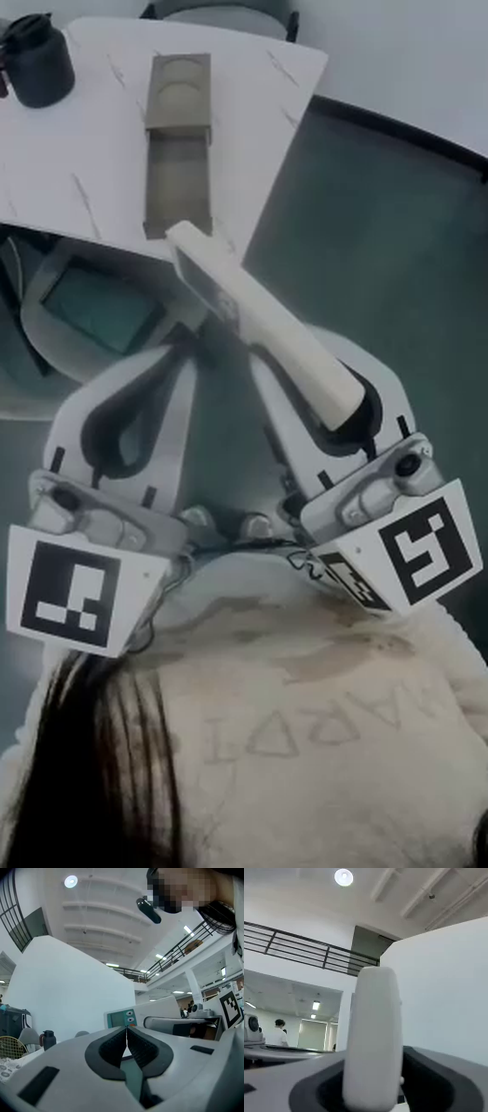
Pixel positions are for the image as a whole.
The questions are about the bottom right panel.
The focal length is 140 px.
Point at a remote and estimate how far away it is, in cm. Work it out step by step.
Pixel: (370, 1037)
Opposite edges: (347, 1038), (401, 1042)
Apparent span = sqrt((401 - 347)^2 + (1042 - 1038)^2) = 54 px
Physical span ≈ 3.0 cm
Distance from the camera = focal length * physical span / apparent span = 140 * 3.0 / 54 = 7.8 cm
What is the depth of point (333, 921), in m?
3.955
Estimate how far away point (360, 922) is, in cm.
433.2
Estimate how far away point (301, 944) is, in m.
3.256
